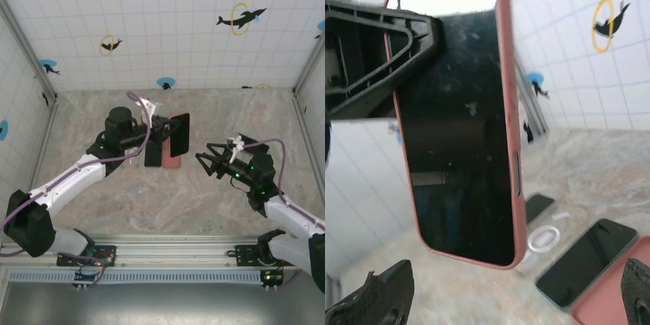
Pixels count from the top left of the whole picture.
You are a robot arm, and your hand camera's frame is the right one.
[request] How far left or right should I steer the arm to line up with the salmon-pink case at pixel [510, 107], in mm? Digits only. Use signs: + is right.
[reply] -4
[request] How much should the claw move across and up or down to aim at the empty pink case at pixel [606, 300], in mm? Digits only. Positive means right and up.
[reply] 103, -196
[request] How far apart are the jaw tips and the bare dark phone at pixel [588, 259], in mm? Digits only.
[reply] 304
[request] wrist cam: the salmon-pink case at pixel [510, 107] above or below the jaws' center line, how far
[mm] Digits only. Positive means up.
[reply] 44
